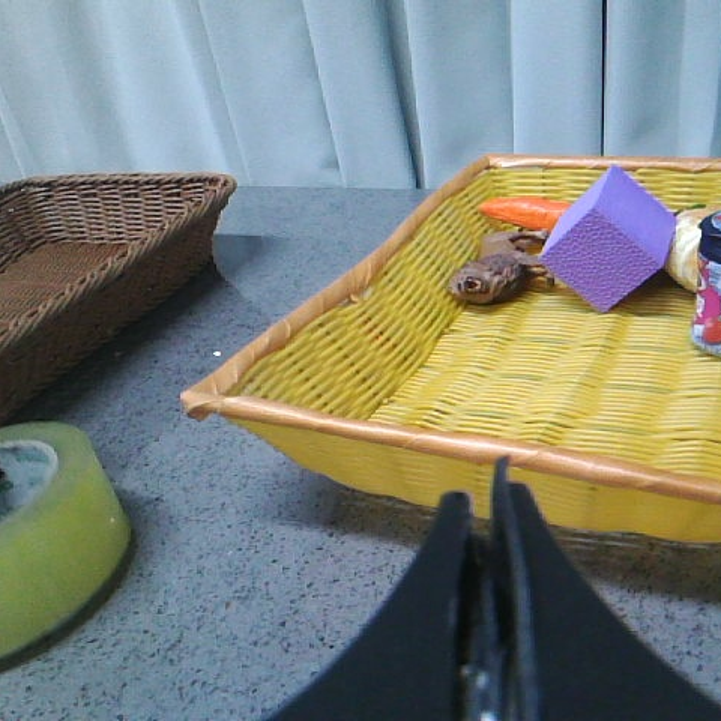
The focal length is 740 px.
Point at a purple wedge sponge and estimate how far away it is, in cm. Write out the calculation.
Position in the image: (609, 241)
Endpoints: (570, 286), (653, 196)
Size in pixels = √((653 - 570)² + (286 - 196)²) = 122 px
True size ≈ 7.9 cm
Distance from the camera = focal length × true size / size in pixels = 740 × 7.9 / 122 = 47.9 cm
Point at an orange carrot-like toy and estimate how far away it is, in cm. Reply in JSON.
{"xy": [526, 211], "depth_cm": 56.3}
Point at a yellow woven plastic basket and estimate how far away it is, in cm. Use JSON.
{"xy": [392, 386], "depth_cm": 43.8}
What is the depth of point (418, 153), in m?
0.778
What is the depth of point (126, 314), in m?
0.543
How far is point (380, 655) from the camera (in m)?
0.072
